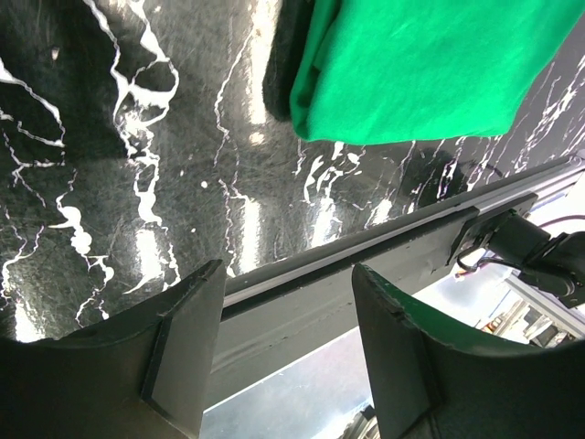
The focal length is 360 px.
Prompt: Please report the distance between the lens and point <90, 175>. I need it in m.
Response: about 0.153m

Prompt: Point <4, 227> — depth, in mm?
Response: about 145mm

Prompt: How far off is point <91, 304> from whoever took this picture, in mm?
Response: about 193mm

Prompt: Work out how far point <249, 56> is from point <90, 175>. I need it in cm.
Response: about 8.9cm

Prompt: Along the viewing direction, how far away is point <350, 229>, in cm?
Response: about 30.4cm

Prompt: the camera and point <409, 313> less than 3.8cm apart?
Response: no

